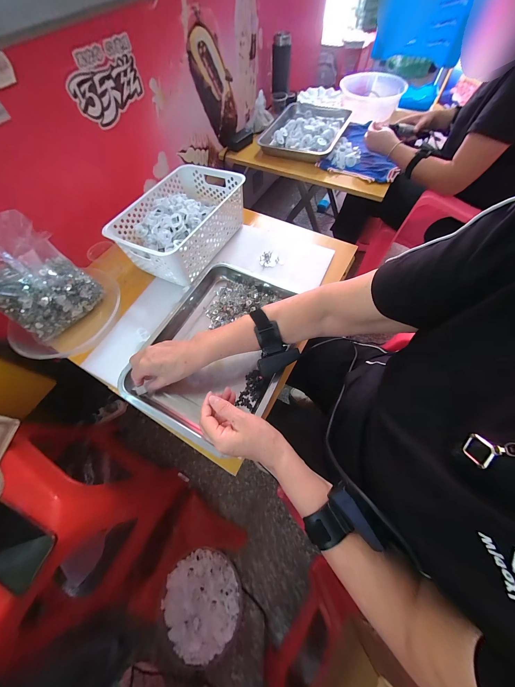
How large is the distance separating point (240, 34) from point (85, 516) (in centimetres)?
128.8

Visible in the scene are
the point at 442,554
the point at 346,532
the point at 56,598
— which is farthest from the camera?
the point at 56,598

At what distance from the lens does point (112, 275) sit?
58.4 cm

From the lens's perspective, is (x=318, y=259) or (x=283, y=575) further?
(x=283, y=575)

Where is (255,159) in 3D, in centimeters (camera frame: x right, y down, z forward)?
(-0.9, -63.7, 78.5)

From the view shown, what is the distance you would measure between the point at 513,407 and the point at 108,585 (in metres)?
0.94

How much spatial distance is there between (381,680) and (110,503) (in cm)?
57.1

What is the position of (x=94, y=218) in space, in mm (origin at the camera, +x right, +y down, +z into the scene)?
(-471, -362, 650)

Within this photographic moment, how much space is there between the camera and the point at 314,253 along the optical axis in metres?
0.61

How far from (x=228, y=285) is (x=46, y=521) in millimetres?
571

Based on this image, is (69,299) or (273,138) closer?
(69,299)

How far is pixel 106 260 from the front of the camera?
0.59 m

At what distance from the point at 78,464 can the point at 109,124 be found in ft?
3.47

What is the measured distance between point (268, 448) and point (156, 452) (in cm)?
78.6

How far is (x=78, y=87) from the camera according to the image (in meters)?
0.45

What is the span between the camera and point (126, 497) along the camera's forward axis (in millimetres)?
597

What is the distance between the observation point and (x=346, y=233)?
109.3 centimetres

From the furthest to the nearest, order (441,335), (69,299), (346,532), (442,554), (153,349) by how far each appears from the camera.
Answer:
(69,299) > (153,349) > (346,532) > (441,335) > (442,554)

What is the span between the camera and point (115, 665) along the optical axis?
0.68 metres

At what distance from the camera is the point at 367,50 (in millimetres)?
1009

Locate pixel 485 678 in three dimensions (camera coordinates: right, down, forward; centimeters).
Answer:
(15.3, 22.4, 16.3)

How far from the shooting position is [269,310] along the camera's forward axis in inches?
14.86
